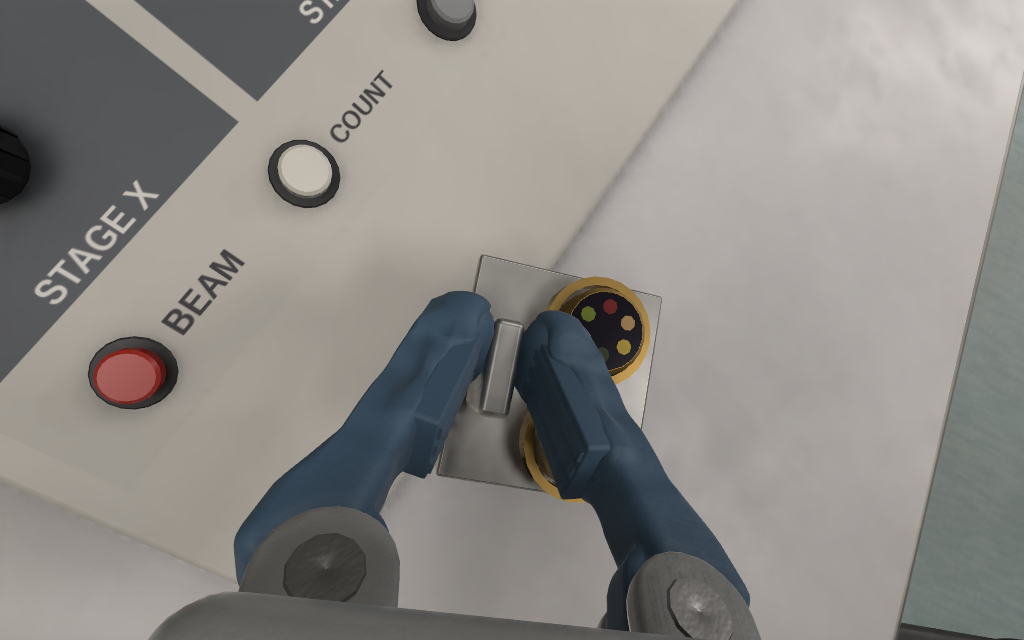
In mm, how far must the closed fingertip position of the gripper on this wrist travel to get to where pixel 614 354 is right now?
35

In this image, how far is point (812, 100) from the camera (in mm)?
277

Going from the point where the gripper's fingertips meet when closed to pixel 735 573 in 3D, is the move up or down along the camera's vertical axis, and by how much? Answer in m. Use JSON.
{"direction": "down", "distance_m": 0.035}

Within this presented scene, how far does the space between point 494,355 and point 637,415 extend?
0.196 ft

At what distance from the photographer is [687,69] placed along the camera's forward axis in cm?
24.9

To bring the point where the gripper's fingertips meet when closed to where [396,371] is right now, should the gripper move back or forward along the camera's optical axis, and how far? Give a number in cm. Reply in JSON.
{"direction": "back", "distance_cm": 2.9}

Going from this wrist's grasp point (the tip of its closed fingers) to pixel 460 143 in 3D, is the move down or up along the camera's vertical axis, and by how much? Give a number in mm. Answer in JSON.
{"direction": "up", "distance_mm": 79}

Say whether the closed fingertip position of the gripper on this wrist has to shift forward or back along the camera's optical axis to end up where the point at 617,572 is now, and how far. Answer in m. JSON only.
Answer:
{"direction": "back", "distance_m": 0.045}

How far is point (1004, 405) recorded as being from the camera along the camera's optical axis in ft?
4.002

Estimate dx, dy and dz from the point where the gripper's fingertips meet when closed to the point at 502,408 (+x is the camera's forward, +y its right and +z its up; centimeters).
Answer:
(-0.9, 0.0, -1.6)

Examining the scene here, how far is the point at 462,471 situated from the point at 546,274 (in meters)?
0.063

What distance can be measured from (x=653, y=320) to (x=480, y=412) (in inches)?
2.74

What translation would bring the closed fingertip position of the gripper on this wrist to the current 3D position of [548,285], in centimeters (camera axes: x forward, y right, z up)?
(2.6, 1.3, 1.5)

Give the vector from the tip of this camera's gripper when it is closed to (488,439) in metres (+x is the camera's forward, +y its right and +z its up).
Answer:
(0.018, -0.005, -0.030)

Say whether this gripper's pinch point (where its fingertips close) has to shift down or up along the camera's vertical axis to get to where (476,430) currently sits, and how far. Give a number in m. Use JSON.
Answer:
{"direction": "down", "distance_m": 0.028}

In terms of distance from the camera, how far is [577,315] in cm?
13.7

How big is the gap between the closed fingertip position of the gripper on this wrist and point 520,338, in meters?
0.008

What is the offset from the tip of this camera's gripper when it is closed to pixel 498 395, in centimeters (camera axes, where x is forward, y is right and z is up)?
(-0.9, -0.1, -1.3)

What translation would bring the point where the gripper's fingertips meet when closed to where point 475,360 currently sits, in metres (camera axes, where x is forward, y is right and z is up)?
(-0.017, -0.006, -0.004)

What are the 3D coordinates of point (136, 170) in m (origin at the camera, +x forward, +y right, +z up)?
(0.162, -0.125, 0.050)
